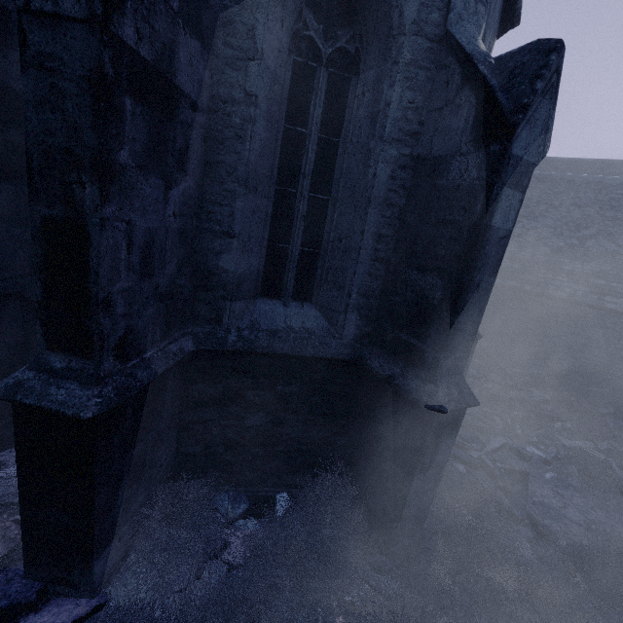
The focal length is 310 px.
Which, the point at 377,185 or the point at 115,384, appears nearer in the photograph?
the point at 115,384

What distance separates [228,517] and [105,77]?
4.34 meters

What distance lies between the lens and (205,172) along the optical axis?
3102mm

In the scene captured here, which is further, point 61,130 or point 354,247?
point 354,247

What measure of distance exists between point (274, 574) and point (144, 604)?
117 centimetres

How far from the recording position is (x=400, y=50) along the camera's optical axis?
3.07 m

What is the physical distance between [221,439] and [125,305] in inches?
82.9

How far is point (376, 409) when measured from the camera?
367 centimetres

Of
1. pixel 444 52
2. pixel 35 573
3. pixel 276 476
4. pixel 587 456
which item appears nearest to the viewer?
pixel 35 573

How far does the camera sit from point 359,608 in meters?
3.15

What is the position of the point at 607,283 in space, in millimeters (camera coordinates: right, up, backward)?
(12155, 1138, -12773)

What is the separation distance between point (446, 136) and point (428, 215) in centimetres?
75

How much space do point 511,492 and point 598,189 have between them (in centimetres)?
1851

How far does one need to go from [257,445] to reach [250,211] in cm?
277

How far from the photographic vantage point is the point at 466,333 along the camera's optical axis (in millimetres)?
3211

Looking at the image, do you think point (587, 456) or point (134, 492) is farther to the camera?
point (587, 456)

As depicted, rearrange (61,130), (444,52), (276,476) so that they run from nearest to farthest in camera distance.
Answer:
(61,130)
(444,52)
(276,476)

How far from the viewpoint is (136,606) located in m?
2.80

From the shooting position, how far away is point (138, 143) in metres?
2.17

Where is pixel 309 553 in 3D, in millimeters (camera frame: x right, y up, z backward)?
(-27, -2660, -3426)

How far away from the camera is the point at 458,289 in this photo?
2.98 metres

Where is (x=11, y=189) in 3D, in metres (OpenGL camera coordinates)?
(-3.69, 1.50, -3.83)

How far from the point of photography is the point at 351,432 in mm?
4023
